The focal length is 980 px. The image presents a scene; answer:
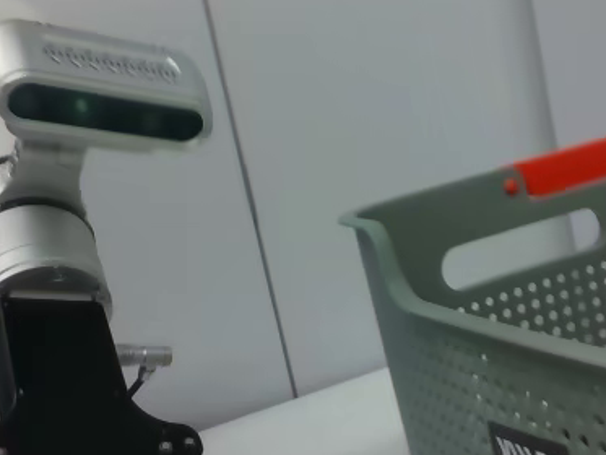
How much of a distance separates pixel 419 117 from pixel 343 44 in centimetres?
9.9

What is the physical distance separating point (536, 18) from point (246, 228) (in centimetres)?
32.6

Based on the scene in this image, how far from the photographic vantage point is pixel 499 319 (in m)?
0.59

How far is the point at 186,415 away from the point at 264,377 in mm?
77

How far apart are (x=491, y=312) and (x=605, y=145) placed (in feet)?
0.41

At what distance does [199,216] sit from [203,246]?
1.04 inches

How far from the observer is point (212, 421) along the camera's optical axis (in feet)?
2.90

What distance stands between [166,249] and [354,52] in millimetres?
243

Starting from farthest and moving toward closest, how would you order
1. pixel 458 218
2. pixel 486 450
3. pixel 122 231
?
pixel 122 231
pixel 458 218
pixel 486 450

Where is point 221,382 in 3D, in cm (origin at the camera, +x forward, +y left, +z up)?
(88.4, 7.3, -13.9)

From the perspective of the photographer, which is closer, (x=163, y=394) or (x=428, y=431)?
(x=428, y=431)

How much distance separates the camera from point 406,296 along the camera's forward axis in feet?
1.52

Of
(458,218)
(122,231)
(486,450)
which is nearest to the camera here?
(486,450)

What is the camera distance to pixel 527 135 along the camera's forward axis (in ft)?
3.06

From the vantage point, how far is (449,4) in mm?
897

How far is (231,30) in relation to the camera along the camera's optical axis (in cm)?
84.9

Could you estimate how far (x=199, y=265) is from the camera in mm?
866

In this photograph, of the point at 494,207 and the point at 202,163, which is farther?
the point at 202,163

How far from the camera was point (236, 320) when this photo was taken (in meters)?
0.88

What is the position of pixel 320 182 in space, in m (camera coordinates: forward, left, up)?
(0.887, -0.016, 0.040)

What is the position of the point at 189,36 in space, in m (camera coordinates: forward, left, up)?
(0.840, 0.097, 0.163)

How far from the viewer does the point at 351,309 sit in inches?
35.78

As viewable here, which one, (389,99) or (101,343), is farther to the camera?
(389,99)
